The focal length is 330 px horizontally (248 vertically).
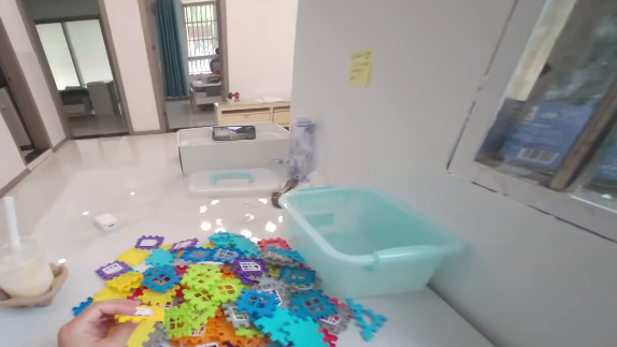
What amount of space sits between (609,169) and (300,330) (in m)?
0.373

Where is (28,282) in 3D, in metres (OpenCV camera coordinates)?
(-0.397, 0.209, 0.367)

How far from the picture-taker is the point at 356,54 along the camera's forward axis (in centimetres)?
70.7

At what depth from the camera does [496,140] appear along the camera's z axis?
50.7cm

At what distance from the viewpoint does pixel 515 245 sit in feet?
1.540

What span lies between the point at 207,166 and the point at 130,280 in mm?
638

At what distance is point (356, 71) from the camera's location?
0.718 metres

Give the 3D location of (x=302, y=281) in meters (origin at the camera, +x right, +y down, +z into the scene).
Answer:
(-0.010, 0.214, 0.508)

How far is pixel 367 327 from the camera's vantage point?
46.0 centimetres

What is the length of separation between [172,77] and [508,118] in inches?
300.54

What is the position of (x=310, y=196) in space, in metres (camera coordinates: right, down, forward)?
(-0.002, 0.059, 0.669)

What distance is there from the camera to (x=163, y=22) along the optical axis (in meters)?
6.045

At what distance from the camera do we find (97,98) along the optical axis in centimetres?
613.1

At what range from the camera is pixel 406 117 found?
0.719m

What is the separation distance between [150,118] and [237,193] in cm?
371.9

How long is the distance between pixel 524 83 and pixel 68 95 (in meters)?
7.563

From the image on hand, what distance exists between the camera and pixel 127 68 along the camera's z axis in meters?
3.671
